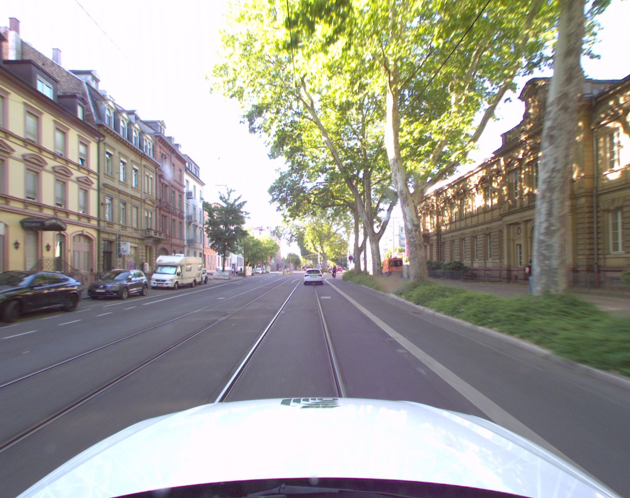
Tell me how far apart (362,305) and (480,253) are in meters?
23.5

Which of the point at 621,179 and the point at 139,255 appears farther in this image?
the point at 139,255

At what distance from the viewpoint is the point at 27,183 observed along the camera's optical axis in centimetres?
2089

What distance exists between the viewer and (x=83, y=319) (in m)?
11.2

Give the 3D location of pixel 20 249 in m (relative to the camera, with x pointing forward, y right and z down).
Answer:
(19.79, -17.11, 0.08)

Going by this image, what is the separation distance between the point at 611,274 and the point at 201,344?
70.8 ft

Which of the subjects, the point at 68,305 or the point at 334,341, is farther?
the point at 68,305

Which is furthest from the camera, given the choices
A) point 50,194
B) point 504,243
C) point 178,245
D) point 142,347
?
point 178,245

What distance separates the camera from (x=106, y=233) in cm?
2862

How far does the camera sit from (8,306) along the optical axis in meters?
11.3

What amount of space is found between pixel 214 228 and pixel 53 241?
27.9 metres

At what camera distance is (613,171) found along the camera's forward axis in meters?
18.9

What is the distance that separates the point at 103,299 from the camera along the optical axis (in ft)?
63.3

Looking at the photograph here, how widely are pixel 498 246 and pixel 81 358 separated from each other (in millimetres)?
30731

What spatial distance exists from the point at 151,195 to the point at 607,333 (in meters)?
39.2

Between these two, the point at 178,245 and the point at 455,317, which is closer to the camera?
the point at 455,317

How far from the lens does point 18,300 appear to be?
1179cm

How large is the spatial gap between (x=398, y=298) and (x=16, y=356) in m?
13.4

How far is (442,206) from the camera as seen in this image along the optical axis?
42019mm

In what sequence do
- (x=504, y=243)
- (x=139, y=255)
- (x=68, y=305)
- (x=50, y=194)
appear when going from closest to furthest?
1. (x=68, y=305)
2. (x=50, y=194)
3. (x=504, y=243)
4. (x=139, y=255)

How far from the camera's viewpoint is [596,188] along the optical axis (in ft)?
64.5

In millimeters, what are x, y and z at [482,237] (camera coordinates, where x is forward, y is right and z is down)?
(32480, 15259, -1009)

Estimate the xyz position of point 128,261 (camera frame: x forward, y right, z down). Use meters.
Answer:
(32.58, -17.74, 1.24)
